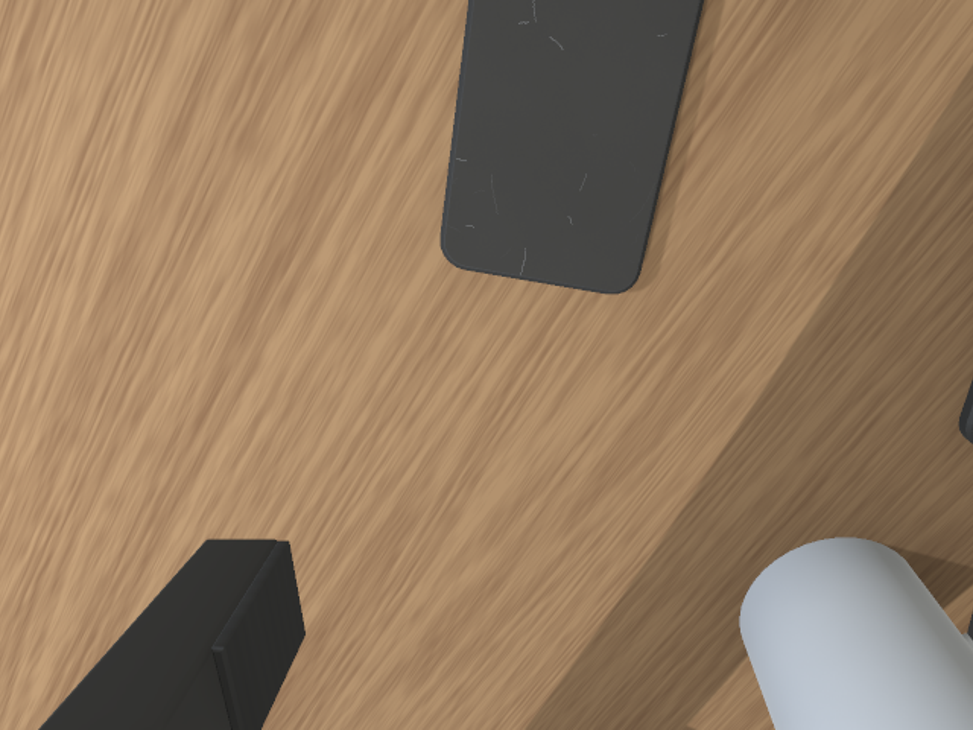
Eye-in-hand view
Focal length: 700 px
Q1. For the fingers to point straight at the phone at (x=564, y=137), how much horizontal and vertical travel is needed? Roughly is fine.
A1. left by 1 centimetre; up by 5 centimetres

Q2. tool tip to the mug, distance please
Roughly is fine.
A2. 19 centimetres

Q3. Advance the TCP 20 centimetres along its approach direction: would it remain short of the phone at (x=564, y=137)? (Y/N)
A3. N

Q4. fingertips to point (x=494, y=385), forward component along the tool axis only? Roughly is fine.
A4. 17 centimetres

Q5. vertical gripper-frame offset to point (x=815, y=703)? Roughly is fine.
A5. down by 14 centimetres

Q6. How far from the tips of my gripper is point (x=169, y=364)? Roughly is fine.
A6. 23 centimetres

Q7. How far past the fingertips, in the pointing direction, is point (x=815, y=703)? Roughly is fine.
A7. 11 centimetres

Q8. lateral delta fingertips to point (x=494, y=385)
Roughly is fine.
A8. left by 4 centimetres

